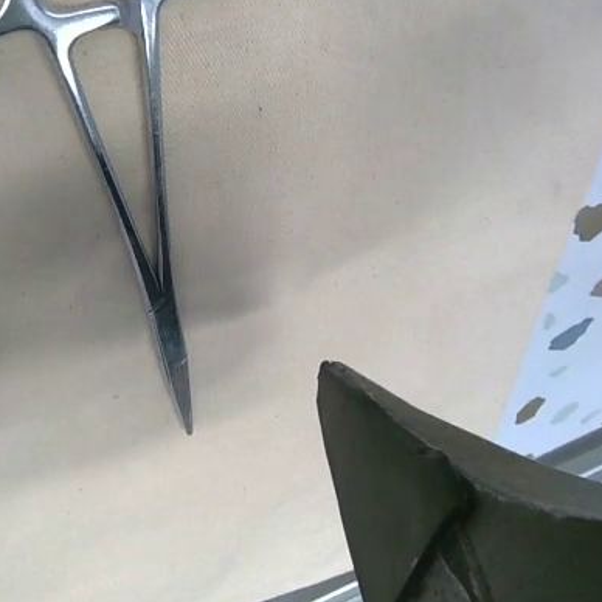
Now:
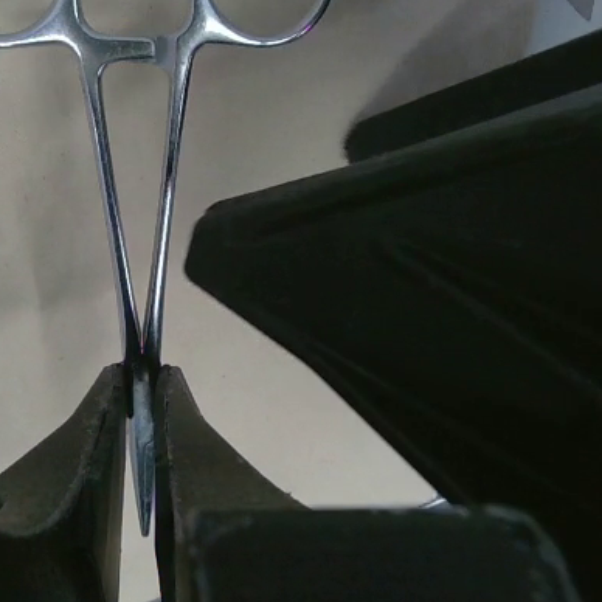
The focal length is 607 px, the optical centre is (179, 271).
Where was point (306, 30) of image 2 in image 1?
moved
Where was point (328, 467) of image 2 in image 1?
hidden
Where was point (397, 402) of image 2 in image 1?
moved
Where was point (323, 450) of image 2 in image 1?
hidden
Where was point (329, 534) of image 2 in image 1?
on the gripper
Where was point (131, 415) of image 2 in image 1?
on the gripper
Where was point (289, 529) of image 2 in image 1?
on the gripper
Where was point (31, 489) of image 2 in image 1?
on the gripper
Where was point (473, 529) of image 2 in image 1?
on the gripper
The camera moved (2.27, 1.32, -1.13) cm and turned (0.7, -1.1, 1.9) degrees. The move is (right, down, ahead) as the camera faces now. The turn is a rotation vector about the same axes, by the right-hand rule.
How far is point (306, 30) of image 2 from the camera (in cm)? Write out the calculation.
Match in image 1: it moved, so can't triangulate
Depth by eye ~ 14.6 cm
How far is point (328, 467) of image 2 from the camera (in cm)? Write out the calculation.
Match in image 1: hidden, so can't triangulate
Depth by eye ~ 26.2 cm
